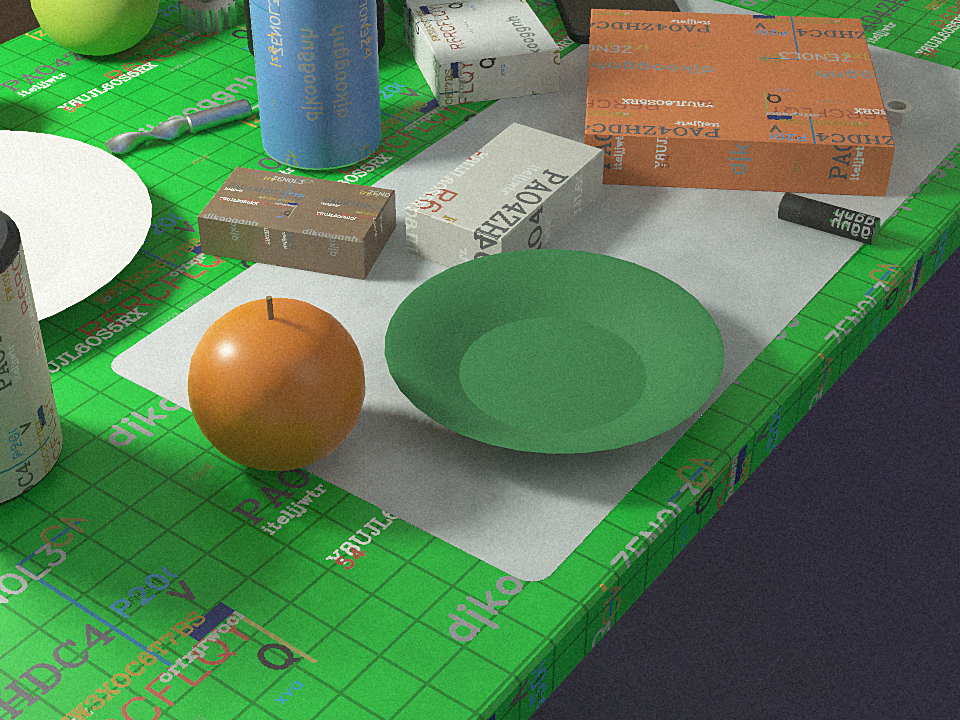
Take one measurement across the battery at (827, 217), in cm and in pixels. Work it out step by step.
True span ~ 5.2 cm
Opposite edges: (779, 204), (877, 232)
Span in the image = sqrt((877 - 779)**2 + (232 - 204)**2) = 102 px
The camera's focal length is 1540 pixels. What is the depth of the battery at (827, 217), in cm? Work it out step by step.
Distance from the camera = focal length * true span / span in the image = 1540 * 5.2 / 102 = 78.5 cm
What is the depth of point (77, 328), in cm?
72.5
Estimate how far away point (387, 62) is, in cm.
94.3
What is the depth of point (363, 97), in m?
0.821
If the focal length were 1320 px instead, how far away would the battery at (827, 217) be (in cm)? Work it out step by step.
Distance from the camera = focal length * true span / span in the image = 1320 * 5.2 / 102 = 67.3 cm
